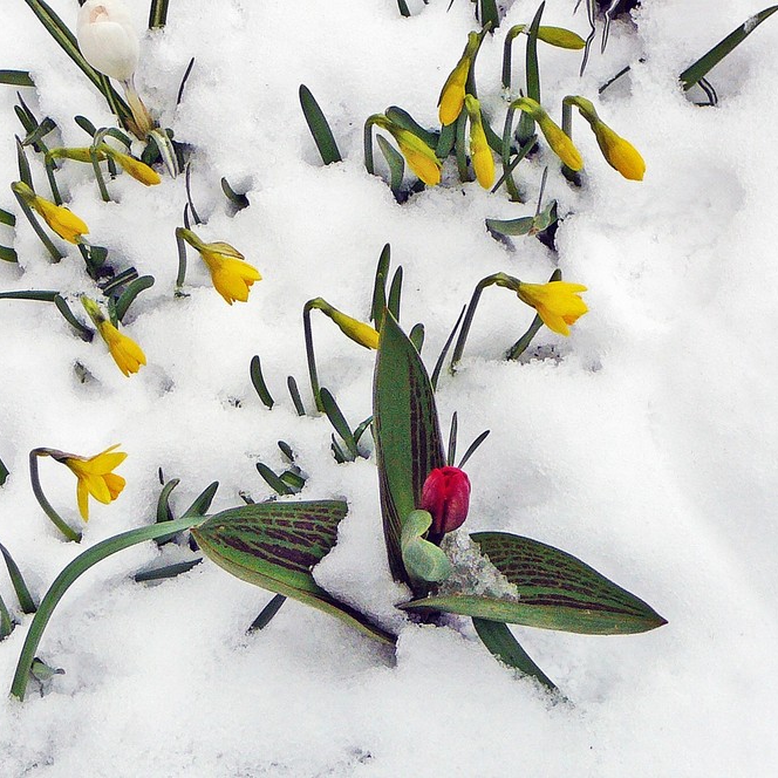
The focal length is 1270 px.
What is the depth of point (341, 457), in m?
0.651
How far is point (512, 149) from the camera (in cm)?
70.8
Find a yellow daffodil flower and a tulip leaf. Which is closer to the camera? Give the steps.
Yellow daffodil flower: pixel (479, 145), depth ≈ 61.8 cm
Tulip leaf: pixel (548, 593), depth ≈ 55.2 cm
Compare the depths: 55.2 < 61.8
Closer: tulip leaf
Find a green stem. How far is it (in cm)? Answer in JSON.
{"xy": [74, 574], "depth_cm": 57.8}
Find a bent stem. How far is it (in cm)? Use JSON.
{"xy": [41, 493], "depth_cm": 62.5}
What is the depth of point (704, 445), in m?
0.633
